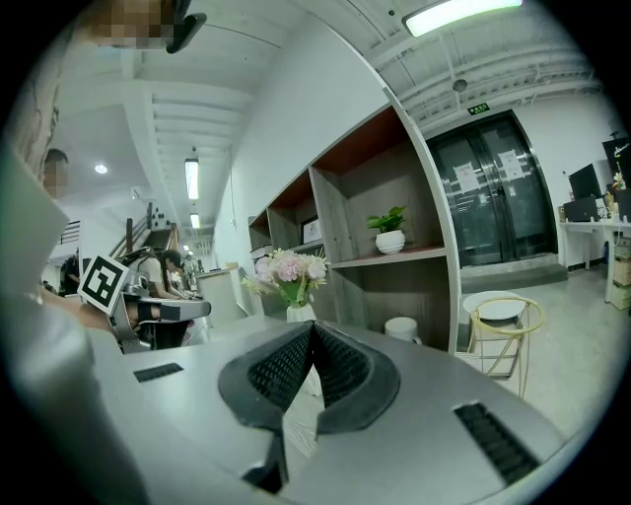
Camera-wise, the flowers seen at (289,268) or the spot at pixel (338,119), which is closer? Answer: Pretty sure it's the flowers seen at (289,268).
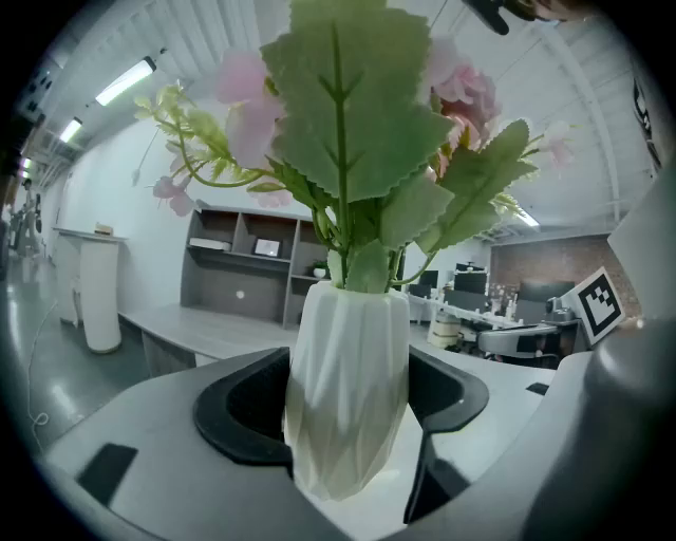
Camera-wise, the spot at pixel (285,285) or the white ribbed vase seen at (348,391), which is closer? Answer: Pretty sure it's the white ribbed vase seen at (348,391).
